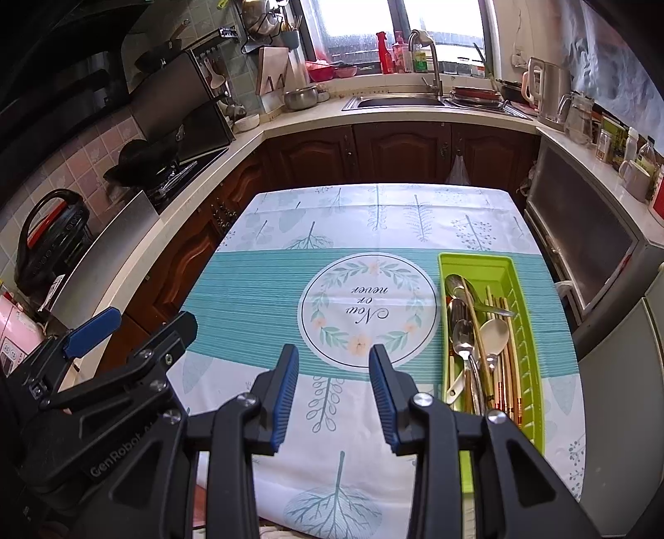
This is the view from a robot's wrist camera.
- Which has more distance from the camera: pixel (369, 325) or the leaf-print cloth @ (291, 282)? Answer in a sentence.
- Of the leaf-print cloth @ (291, 282) and pixel (369, 325), the one with the larger depth is the leaf-print cloth @ (291, 282).
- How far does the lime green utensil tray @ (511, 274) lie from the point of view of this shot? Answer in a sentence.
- Relative to the camera, the lime green utensil tray @ (511, 274) sits at a depth of 29.4 cm.
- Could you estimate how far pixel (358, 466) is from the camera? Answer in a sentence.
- The distance between the camera and pixel (358, 466) comes out to 22.0 cm.
